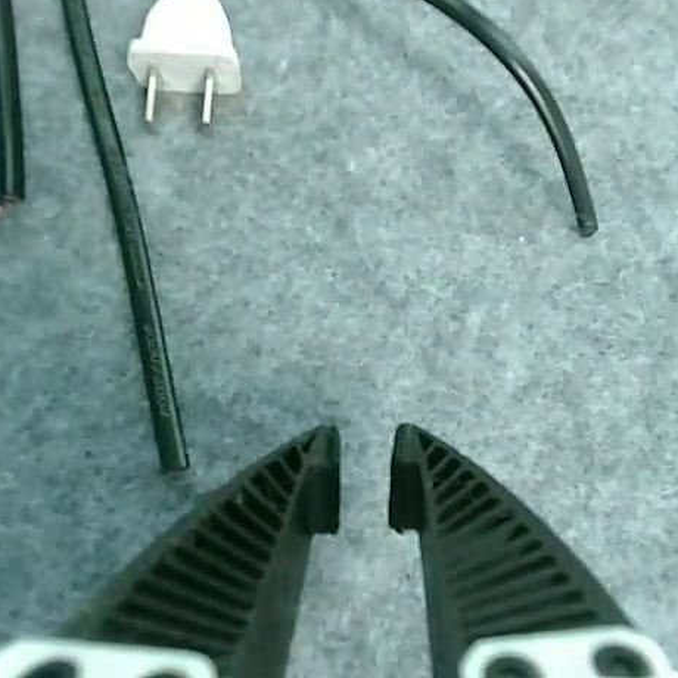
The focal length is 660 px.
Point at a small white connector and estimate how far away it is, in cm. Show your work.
Position in the image: (183, 52)
Opposite edges: (127, 60), (232, 38)
Apparent size = √((232 - 127)² + (60 - 38)²) = 107 px
Actual size ≈ 2.4 cm
Distance = focal length · actual size / apparent size = 660 · 2.4 / 107 = 14.8 cm
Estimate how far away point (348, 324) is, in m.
0.148
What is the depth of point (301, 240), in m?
0.152
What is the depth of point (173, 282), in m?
0.144
